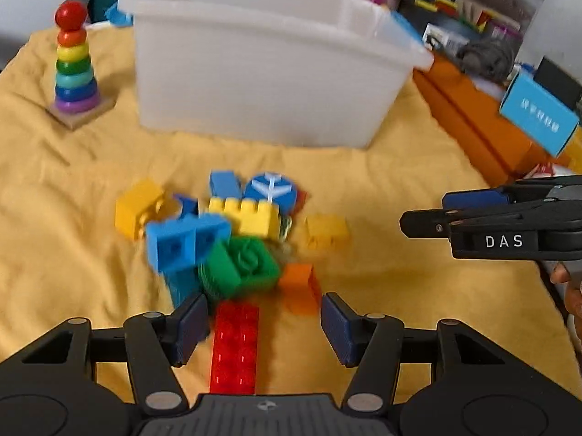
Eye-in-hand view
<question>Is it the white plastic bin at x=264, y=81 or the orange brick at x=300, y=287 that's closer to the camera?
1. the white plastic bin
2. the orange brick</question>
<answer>2</answer>
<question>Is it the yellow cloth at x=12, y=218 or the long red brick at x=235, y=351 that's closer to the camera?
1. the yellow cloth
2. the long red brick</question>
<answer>2</answer>
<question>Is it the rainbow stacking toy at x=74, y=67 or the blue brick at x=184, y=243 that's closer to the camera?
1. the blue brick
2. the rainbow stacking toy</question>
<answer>1</answer>
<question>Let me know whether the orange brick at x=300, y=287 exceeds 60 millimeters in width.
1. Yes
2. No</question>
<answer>2</answer>
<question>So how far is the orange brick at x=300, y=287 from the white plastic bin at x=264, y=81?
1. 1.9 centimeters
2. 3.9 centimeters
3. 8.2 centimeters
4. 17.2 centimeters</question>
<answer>4</answer>
